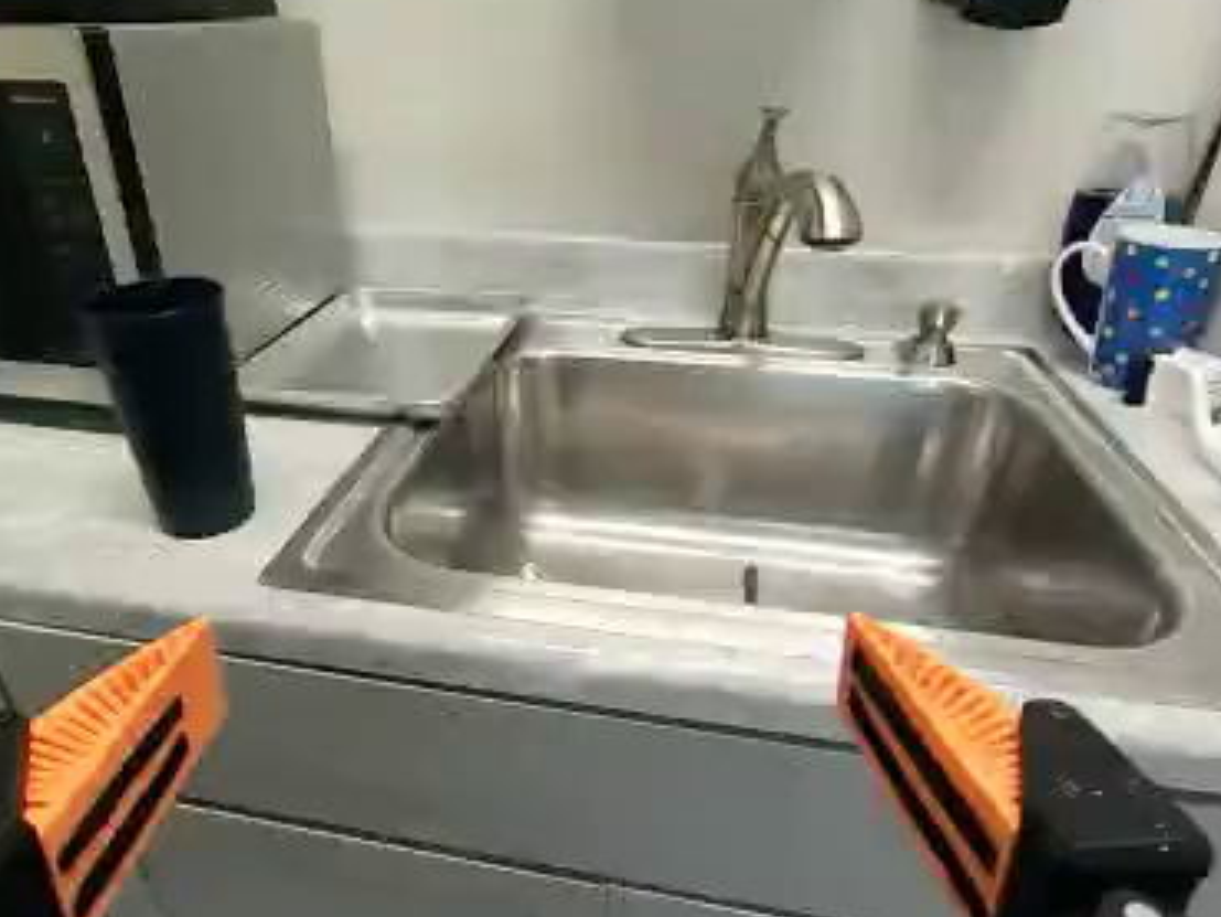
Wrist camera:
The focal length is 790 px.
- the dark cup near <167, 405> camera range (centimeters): 50.8
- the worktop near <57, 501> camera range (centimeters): 60.2
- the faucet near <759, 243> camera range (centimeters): 77.7
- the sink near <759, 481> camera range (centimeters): 86.8
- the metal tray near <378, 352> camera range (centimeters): 86.7
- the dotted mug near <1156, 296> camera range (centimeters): 69.7
